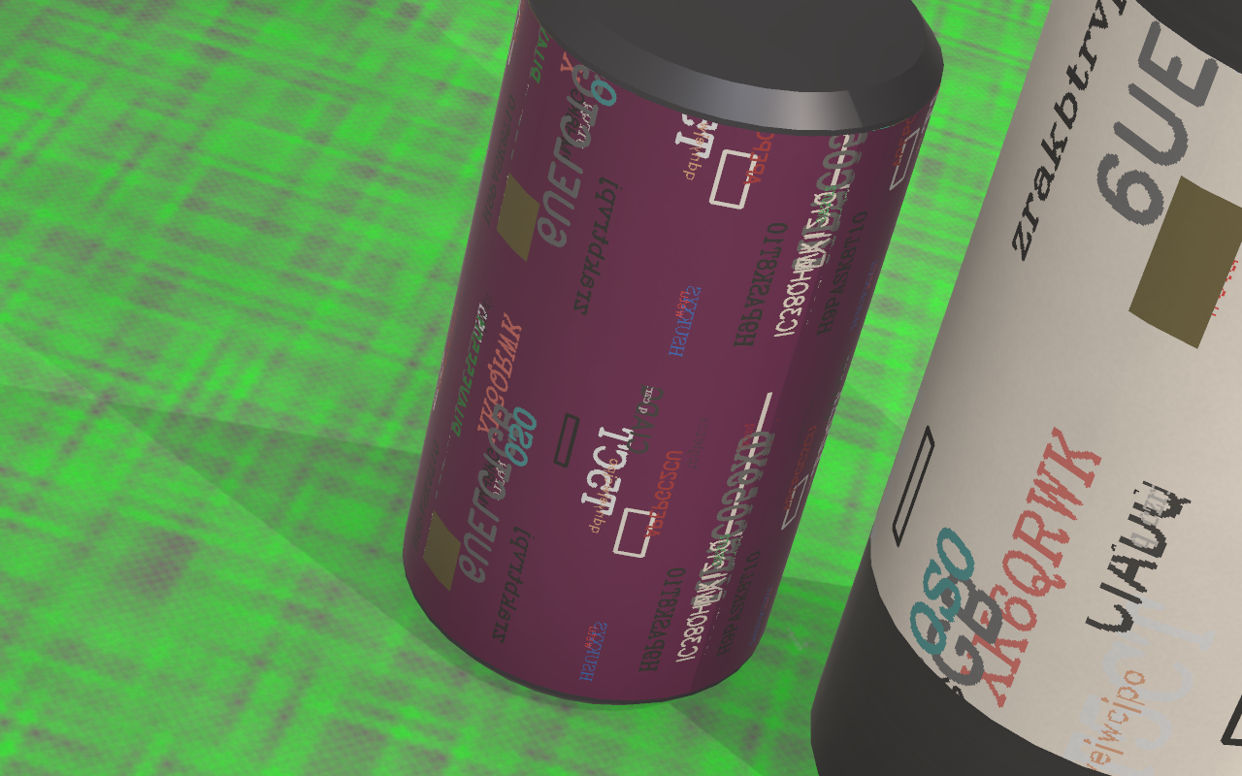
Answer this for the image: the point at 1029,632 closer to the camera than the point at 996,113?
[A] Yes
[B] No

A

What depth does the camera see the can at 658,329 at?
[A] 223 mm
[B] 415 mm
[C] 1434 mm
[D] 771 mm

B

Distance, the point at 889,642 to the can at 658,329?
[A] 66 mm
[B] 31 mm

A

Determine whether the point at 89,37 or the point at 103,344 is closer to the camera.
[A] the point at 89,37
[B] the point at 103,344

B

Estimate the camera's range to the point at 565,88.
[A] 404 mm
[B] 773 mm
[C] 2827 mm
[D] 1478 mm

A

Compute the depth of the point at 975,475 in camera coordinates.
[A] 411 mm
[B] 814 mm
[C] 1612 mm
[D] 207 mm

A

Please determine how far apart the point at 103,344 and the point at 565,88 are.
[A] 313 mm
[B] 660 mm
[C] 149 mm
[D] 1393 mm

C

Taking depth into account, what's the distance between the point at 1029,632 and the point at 89,37?
[A] 118 mm
[B] 185 mm
[C] 290 mm

C

